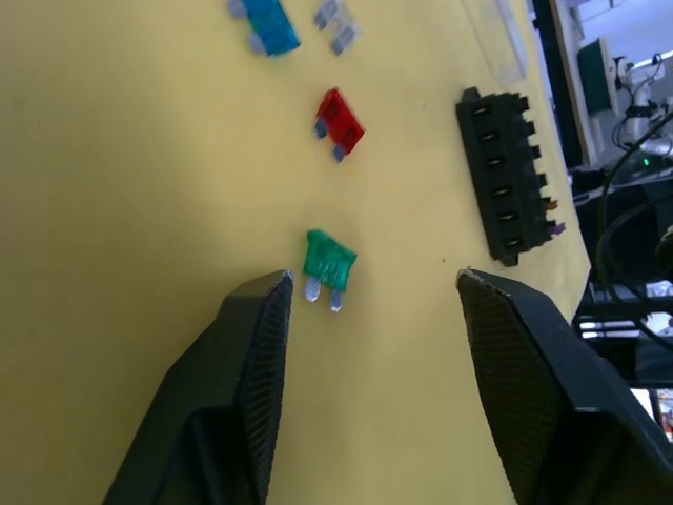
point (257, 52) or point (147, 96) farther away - Point (257, 52)
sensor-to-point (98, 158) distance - 76mm
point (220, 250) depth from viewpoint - 94mm
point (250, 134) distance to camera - 107mm
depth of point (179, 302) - 83mm
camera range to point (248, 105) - 108mm
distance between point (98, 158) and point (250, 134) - 40mm
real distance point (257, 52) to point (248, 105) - 18mm
